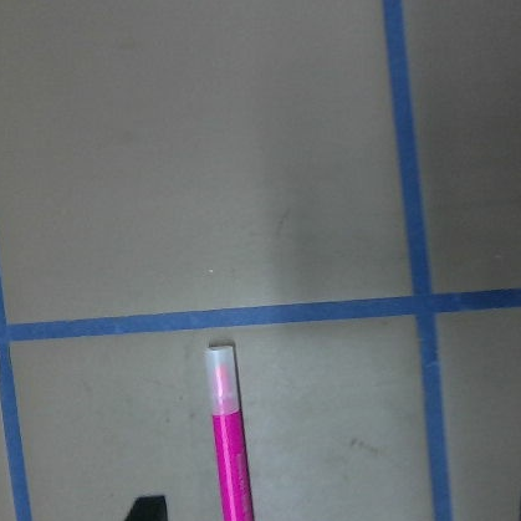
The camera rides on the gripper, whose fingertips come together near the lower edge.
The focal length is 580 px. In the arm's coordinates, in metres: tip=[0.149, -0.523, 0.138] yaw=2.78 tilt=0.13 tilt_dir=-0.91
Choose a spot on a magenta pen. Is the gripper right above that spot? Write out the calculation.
Magenta pen: at (221, 371)
Spot straight below the gripper: (351, 390)
Error right in the picture ≈ -0.070 m
Error up in the picture ≈ 0.012 m
Picture right, in the arm's axes = (cos(yaw), sin(yaw)) = (cos(2.78), sin(2.78)) = (-0.935, 0.354)
Picture up, in the arm's axes = (-sin(yaw), cos(yaw)) = (-0.354, -0.935)
Move = error right × picture right + error up × picture up = -0.070 × (-0.935, 0.354) + 0.012 × (-0.354, -0.935) = (0.061, -0.036) m
Goal = tip + move = (0.149, -0.523) + (0.061, -0.036) = (0.210, -0.559) m
Length of the move = √(0.061² + (-0.036)²) = 0.071 m
Lined up (within 0.02 m)? 0.071 ≥ 0.02, so no
